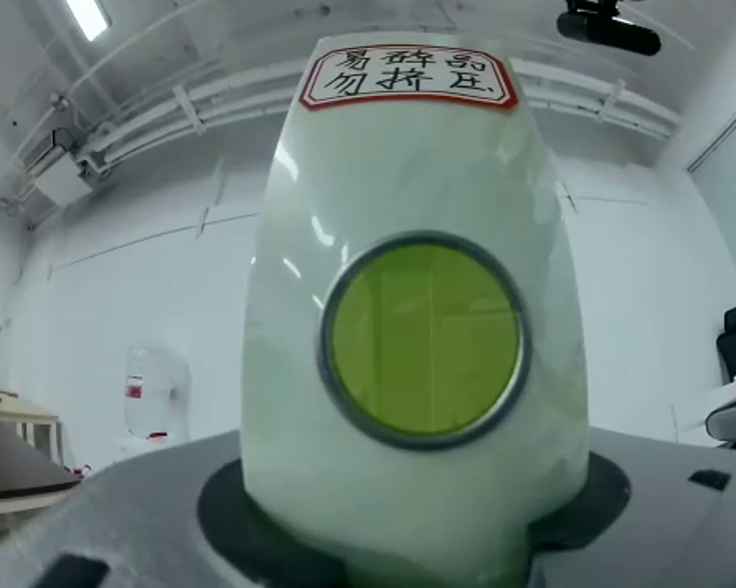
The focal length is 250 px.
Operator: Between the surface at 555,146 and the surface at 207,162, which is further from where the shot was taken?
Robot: The surface at 207,162
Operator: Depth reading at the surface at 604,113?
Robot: ~1.07 m
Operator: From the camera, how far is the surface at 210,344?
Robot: ~1.24 m
